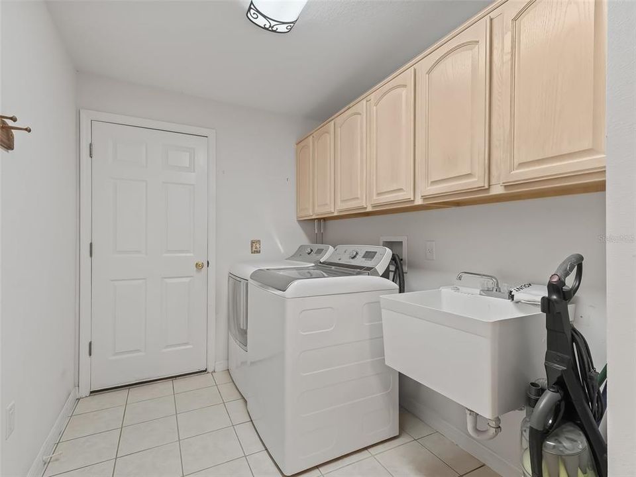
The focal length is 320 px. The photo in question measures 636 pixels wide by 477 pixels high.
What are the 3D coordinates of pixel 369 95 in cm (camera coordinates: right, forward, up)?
(32, 201, 90)

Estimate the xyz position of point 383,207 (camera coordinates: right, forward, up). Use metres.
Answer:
(0.39, 1.94, 0.19)

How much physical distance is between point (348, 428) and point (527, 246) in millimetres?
1301

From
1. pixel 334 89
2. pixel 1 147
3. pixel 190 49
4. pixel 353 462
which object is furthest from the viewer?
pixel 334 89

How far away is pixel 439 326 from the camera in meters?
1.25

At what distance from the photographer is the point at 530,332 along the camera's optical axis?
1193mm

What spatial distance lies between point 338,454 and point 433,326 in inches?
38.0

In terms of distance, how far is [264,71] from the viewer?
2.28m

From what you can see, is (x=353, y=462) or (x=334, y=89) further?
(x=334, y=89)

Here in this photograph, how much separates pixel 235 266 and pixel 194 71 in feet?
4.87

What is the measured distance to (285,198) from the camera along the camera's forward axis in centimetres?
306

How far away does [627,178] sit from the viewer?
0.42m

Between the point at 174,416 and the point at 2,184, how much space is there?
164 centimetres

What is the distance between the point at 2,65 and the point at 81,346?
1.88 metres

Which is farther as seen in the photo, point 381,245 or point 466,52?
point 381,245

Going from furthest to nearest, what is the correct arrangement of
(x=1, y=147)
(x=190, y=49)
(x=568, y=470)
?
(x=190, y=49)
(x=1, y=147)
(x=568, y=470)

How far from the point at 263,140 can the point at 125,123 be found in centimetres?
109

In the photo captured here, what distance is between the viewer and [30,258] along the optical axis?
150cm

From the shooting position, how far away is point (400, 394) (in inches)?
89.3

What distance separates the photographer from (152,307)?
2.55 meters

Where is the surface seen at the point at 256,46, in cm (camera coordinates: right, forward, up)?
(-38, 198, 119)

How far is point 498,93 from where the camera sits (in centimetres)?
127

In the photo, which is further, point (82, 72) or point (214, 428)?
point (82, 72)
